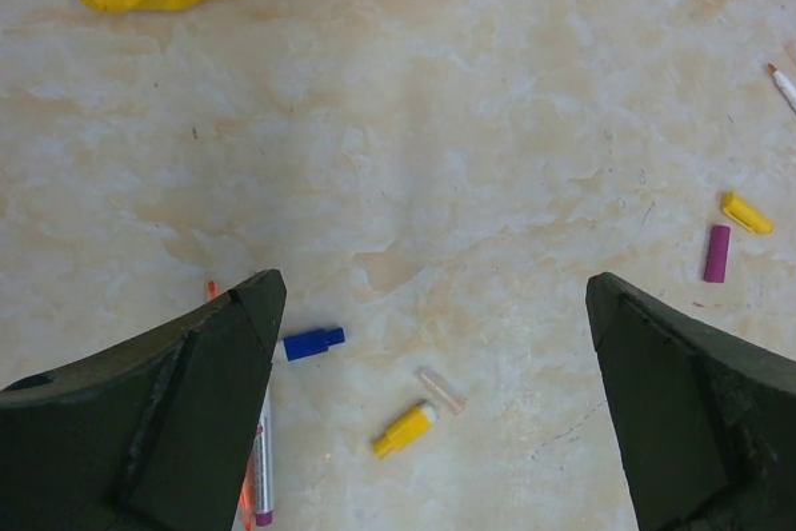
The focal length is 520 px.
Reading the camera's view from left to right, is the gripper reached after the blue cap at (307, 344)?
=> yes
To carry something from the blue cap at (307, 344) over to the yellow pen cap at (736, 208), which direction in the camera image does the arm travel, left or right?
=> right
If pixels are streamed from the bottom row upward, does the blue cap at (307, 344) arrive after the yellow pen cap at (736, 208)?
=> no
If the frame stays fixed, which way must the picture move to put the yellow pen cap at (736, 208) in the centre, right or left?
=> left
